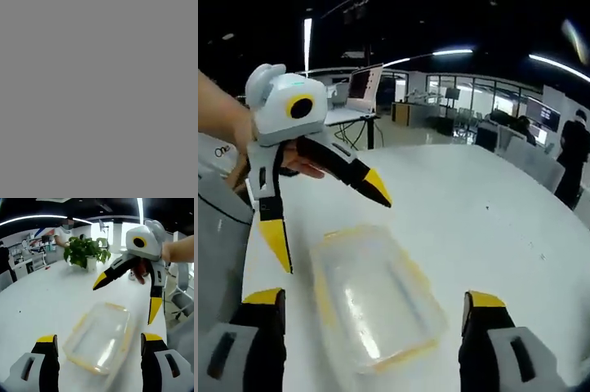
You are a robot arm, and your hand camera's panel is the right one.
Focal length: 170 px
**Question:** Which would the camera see as farther away: the container @ <374, 298> or the point at <226, 210>?
**Answer:** point at <226, 210>

**Question:** Kindly provide the distance between the point at <469, 185> and the container @ <374, 298>. (Unit: inches)
**Answer:** 18

**Question:** Which sits in front relative to the camera, the point at <411, 221> or the point at <479, 149>?
**Answer:** point at <411, 221>

**Question:** How far are the point at <479, 149> and the point at <427, 82> from each other in inches?
**Answer:** 268

**Question:** Which sits further from the lens, the point at <469, 185> or the point at <489, 215>?
**Answer:** point at <469, 185>

**Question:** Figure out whether the point at <379, 135> or the point at <427, 82> is nearer the camera.
**Answer:** point at <379, 135>

**Question:** Based on this photo, what's the distance between the point at <226, 210> and the point at <379, 135> in inches?
**Answer:** 150

